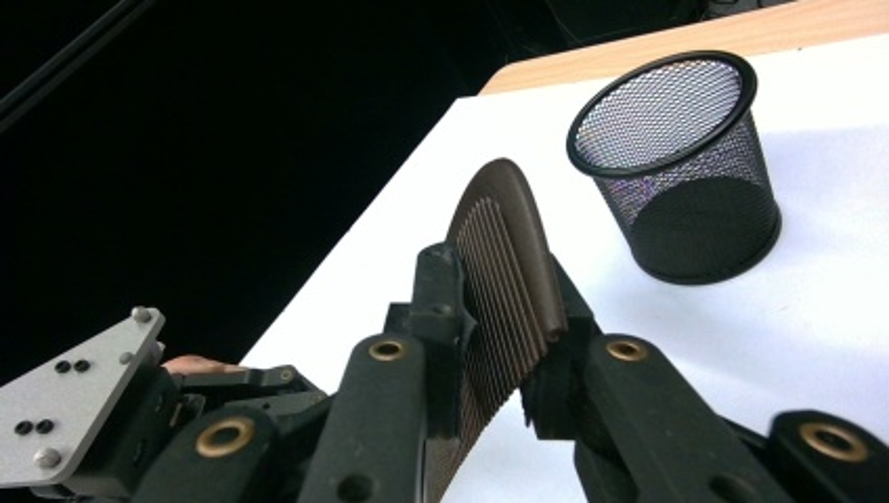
The maximum extent of the cup at x=680, y=105 is roughly 5.0 inches.
The width across the cup at x=680, y=105 works out to 3.0 inches.
